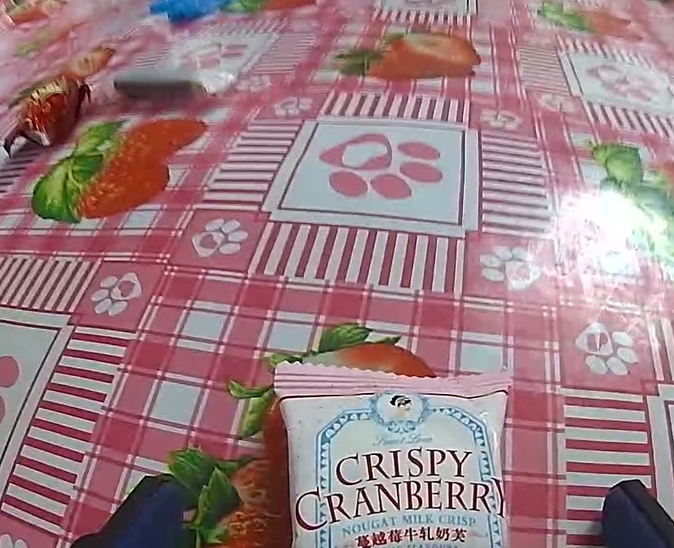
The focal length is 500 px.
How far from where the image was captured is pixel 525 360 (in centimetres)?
12.9

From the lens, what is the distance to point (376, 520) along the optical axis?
0.086 meters

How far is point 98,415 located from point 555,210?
6.53 inches

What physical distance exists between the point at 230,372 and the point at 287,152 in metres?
0.105

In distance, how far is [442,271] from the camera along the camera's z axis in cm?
15.4

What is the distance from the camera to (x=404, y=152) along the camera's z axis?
0.198m

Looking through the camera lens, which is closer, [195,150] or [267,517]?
[267,517]

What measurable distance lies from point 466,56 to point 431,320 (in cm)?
19.5

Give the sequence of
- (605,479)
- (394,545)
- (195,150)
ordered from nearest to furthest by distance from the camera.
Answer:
(394,545) → (605,479) → (195,150)

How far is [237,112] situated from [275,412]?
162 mm

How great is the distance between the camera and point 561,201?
17.3cm

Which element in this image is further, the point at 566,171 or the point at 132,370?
the point at 566,171

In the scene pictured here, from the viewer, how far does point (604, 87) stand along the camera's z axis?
24.1 centimetres

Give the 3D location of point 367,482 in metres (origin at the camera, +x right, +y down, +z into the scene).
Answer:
(0.005, 0.041, 0.092)

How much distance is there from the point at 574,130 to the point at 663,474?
162 millimetres

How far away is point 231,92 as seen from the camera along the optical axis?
0.827 feet

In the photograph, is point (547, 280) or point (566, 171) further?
point (566, 171)

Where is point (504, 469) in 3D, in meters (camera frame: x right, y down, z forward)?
(0.040, 0.046, 0.109)

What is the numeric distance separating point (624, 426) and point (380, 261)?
0.088 m

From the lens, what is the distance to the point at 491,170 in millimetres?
187

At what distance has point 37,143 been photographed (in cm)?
25.0

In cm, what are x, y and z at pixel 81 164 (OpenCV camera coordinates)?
(-12.7, -5.7, 22.3)

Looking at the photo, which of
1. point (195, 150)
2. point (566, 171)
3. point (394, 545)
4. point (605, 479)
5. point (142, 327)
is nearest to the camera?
point (394, 545)
